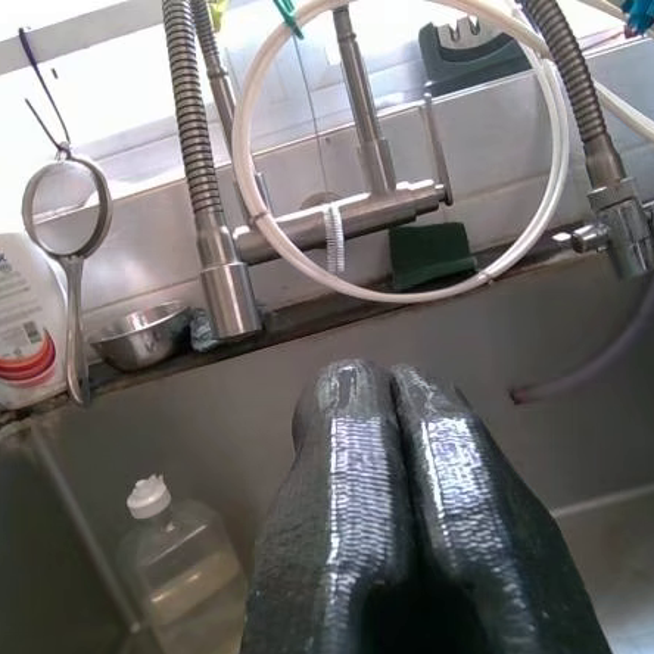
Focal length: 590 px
Input: If the bottle at pixel (178, 556) swapped spots with whatever lies at the centre of the frame, would the centre item head left or right? Return JSON.
Output: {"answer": "left"}
Input: Looking at a transparency of this image from the side where it reads correctly, is the bottle at pixel (178, 556) to the left or right? Return JSON.
Output: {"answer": "left"}
Input: Would the horizontal pixel coordinate of the centre be smaller than that of the bowl at pixel (146, 338)? Return JSON.
Output: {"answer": "no"}
